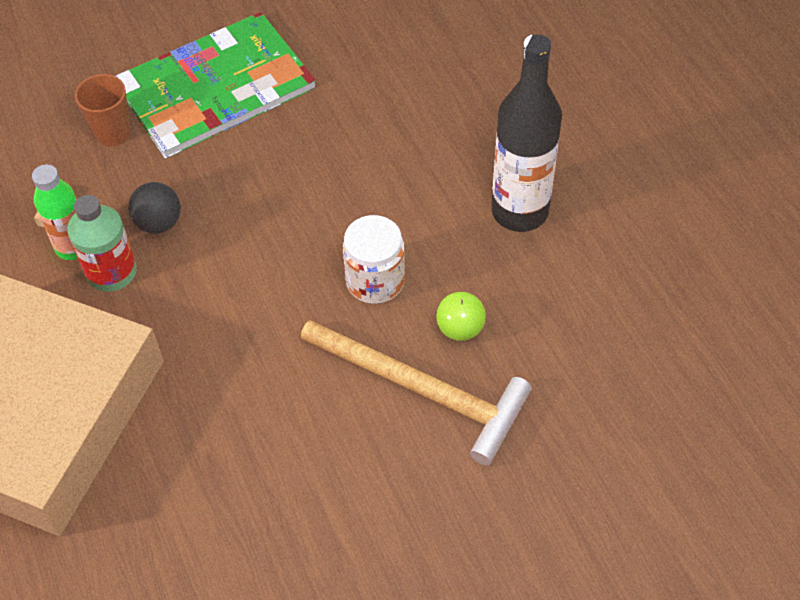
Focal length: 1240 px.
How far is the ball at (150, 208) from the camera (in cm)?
155.0
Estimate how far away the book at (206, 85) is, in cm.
177.5
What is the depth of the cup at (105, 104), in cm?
163.1
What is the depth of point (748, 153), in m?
1.672
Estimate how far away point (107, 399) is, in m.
1.393
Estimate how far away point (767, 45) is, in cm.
178.1
